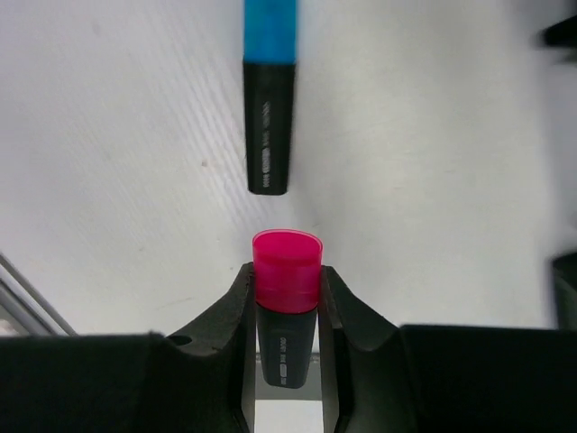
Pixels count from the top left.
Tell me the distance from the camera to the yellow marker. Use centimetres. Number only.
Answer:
yellow marker not visible
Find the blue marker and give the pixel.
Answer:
(268, 117)
